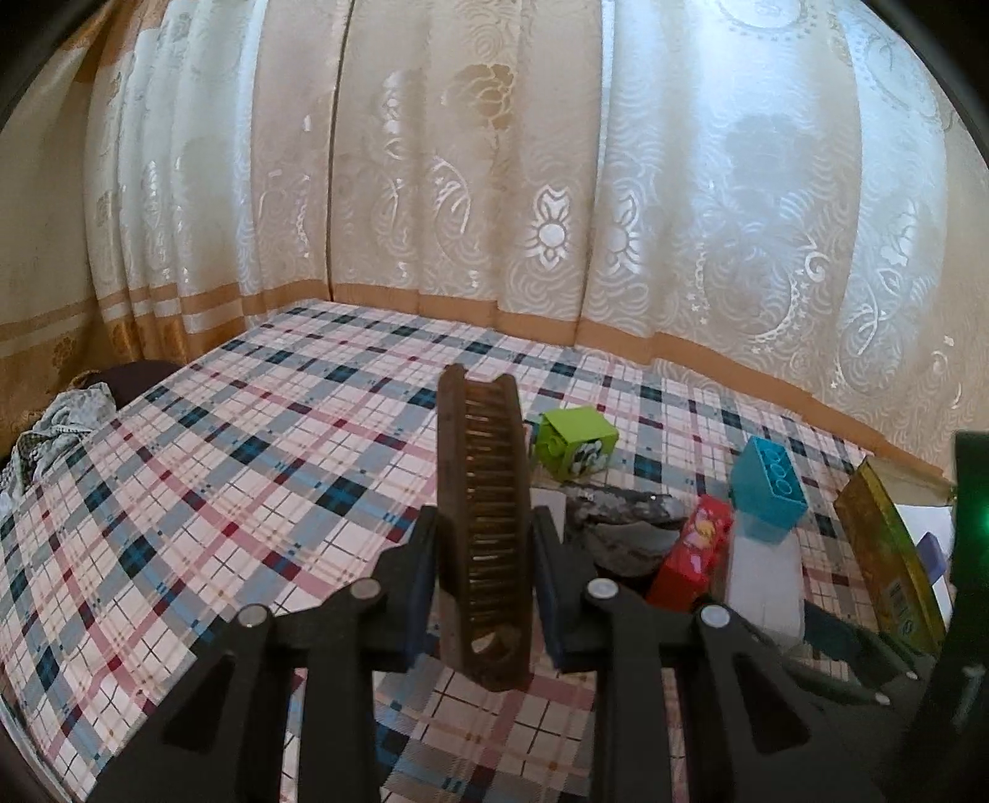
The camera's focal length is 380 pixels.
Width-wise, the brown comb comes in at 2.6 centimeters.
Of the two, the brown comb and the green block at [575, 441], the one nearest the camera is the brown comb.
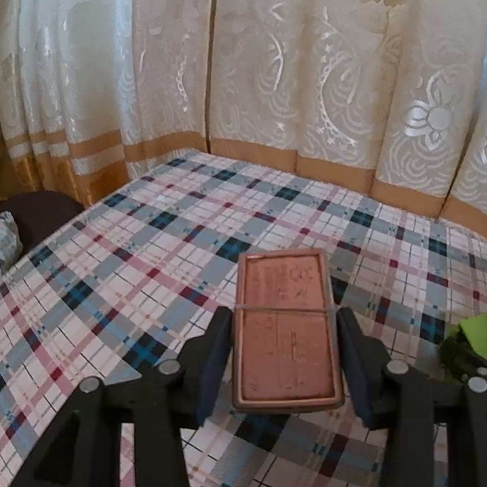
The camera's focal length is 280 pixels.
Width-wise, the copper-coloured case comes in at 4.0 centimeters.
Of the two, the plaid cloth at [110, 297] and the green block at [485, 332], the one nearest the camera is the green block.
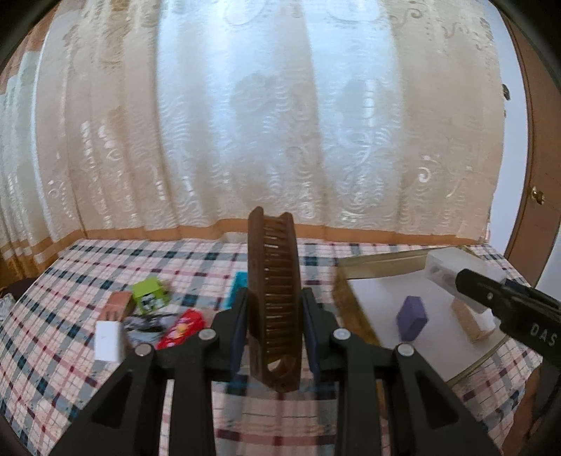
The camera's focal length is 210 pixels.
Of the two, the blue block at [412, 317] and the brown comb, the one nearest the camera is the brown comb.
